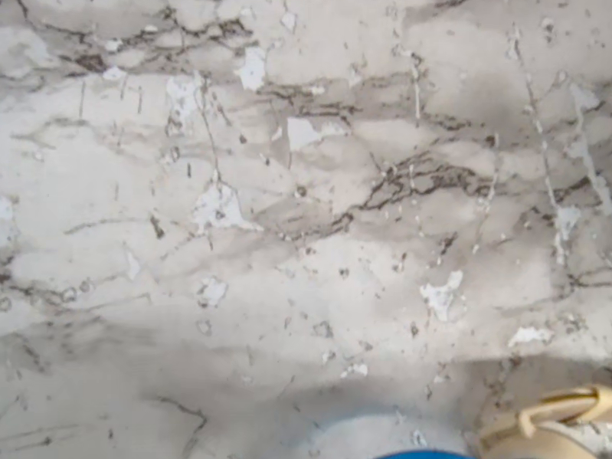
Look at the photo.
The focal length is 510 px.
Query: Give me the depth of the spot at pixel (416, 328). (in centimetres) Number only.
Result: 14.4
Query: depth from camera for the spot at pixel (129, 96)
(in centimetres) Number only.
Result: 15.3
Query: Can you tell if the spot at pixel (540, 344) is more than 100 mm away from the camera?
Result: yes
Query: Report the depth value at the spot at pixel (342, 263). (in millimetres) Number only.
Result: 147
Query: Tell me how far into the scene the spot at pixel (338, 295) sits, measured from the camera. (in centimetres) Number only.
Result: 14.4
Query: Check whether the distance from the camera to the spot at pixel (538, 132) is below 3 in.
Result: no
